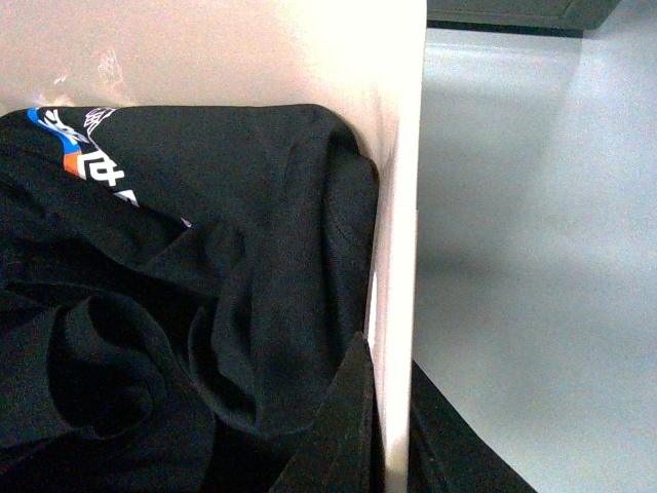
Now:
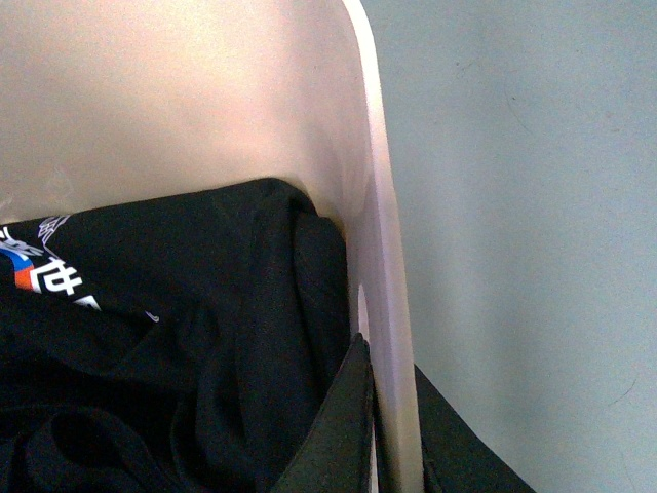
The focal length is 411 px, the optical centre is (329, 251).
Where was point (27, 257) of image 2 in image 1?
[76, 142]
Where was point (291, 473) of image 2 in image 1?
on the gripper
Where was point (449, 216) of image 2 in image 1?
[483, 136]
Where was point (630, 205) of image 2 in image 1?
out of view
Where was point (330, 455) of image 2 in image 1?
on the gripper
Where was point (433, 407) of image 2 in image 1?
on the gripper
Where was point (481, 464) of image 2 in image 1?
on the gripper
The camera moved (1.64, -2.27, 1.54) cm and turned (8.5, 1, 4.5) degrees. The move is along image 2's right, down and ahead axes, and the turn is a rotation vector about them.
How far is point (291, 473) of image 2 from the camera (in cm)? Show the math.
Same point in image 1: it moves with the camera, so can't triangulate
Depth ≈ 6.2 cm
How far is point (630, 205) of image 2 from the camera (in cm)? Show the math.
Same point in image 1: out of view, so can't triangulate
Depth ≈ 28.5 cm
